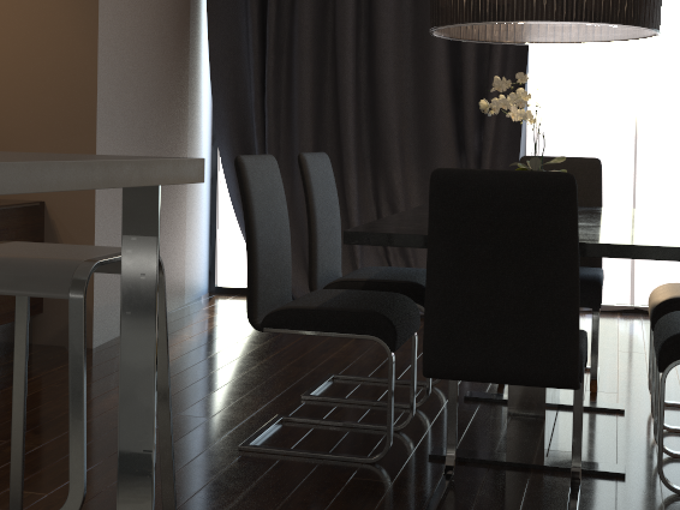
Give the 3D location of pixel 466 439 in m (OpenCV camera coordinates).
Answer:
(0.44, 0.63, 3.70)

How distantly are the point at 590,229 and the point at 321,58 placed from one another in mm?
3309

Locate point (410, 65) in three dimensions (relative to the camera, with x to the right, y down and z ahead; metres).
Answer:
(0.42, -1.14, 6.29)

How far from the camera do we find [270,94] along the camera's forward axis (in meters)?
6.33

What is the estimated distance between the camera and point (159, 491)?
313 centimetres

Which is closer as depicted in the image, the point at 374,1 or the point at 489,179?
the point at 489,179

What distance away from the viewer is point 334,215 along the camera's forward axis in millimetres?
4372

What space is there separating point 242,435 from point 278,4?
3.37 metres

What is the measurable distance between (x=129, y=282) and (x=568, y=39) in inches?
101

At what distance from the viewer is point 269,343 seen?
207 inches

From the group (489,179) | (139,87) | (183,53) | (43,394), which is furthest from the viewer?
(183,53)

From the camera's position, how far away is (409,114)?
249 inches

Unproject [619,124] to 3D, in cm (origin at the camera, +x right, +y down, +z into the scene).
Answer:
(167, -78, 624)

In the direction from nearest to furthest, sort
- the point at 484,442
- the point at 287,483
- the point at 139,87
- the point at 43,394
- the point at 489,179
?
1. the point at 489,179
2. the point at 287,483
3. the point at 484,442
4. the point at 43,394
5. the point at 139,87

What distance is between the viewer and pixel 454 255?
2.74 metres

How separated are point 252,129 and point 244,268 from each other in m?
0.92

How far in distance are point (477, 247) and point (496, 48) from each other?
11.9 feet

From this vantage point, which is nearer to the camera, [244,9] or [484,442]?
[484,442]

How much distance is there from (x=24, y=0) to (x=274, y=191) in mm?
2072

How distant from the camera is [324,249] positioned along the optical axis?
423 centimetres

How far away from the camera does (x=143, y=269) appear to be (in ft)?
5.84

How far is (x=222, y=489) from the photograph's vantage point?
10.4 feet
